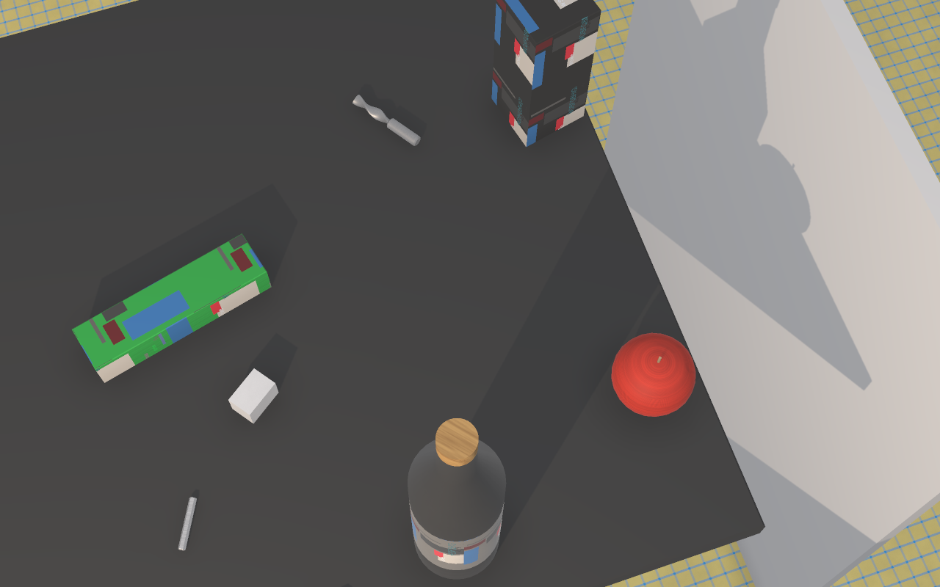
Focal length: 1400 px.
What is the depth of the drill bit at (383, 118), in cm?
147.2
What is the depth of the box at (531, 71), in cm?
138.5
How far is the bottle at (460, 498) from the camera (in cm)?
106.1
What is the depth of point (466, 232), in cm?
136.5
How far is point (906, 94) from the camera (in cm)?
244.8
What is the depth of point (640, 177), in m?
2.041
